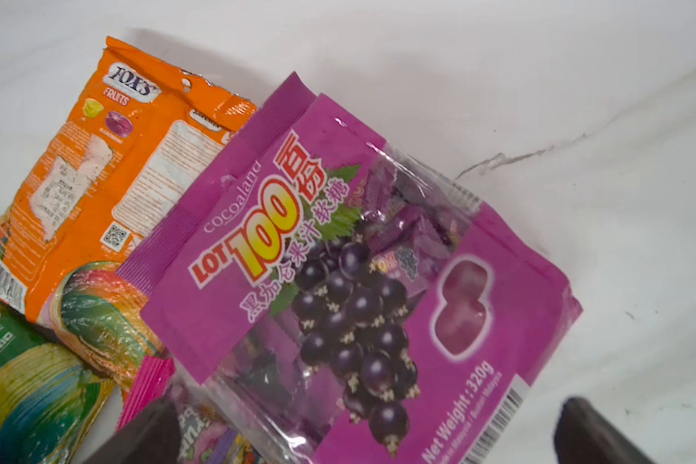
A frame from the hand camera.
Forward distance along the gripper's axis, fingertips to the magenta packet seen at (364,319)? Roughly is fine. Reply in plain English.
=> Still 73 millimeters.
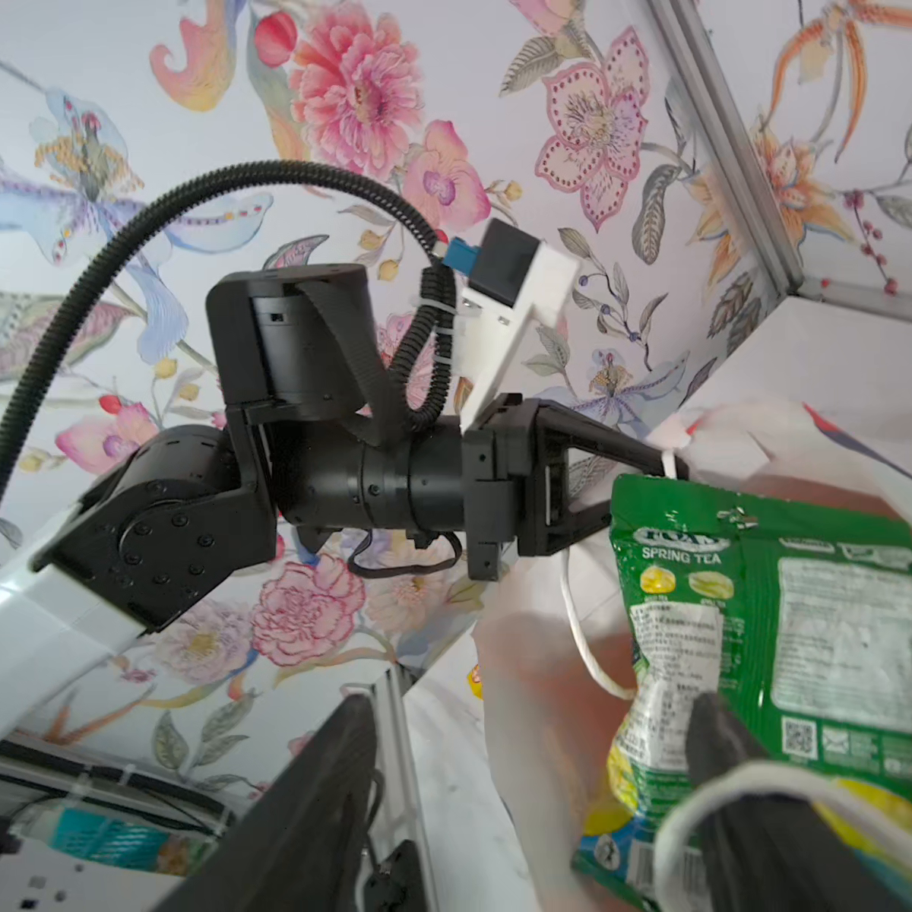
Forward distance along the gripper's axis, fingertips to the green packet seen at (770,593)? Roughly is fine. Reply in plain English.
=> Still 52 millimeters.
